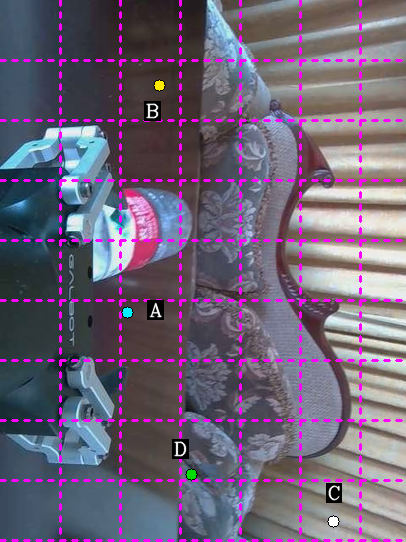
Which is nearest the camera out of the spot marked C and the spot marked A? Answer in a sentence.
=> The spot marked A is closest.
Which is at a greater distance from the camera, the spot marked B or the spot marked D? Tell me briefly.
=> The spot marked D, I'd say.
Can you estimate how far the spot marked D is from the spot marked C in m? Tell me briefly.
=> ~1.701 m
